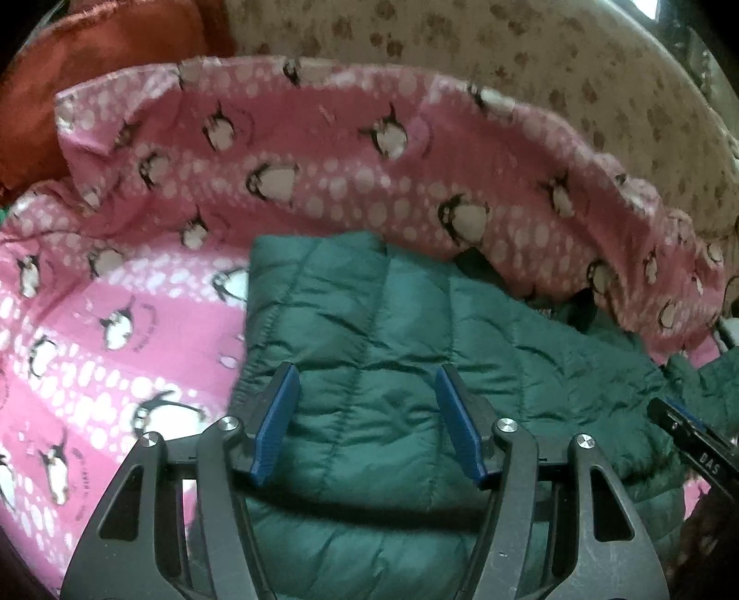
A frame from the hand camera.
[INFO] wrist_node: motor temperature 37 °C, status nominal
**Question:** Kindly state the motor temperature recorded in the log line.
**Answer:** 37 °C

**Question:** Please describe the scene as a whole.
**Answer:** A dark green quilted garment rests on pink fabric printed with penguins and pale spots. Behind it are a beige surface with a brownish floral pattern and, at the upper left, a reddish-orange item that resembles a cushion. Dark gripper fingers with blue inner pads extend into view from the bottom edge.

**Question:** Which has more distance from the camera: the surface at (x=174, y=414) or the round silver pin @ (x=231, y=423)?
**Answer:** surface at (x=174, y=414)

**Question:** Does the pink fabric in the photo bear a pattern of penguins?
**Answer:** Yes, it does.

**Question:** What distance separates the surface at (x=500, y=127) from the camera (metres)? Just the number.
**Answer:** 0.207

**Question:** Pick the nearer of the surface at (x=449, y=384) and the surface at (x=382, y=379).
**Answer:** surface at (x=449, y=384)

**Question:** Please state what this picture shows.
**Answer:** The picture shows a dark green quilted garment lying on pink penguin-print fabric, with a gripper's two fingers in the foreground.

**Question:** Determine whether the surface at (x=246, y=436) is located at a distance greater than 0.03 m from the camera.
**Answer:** Yes

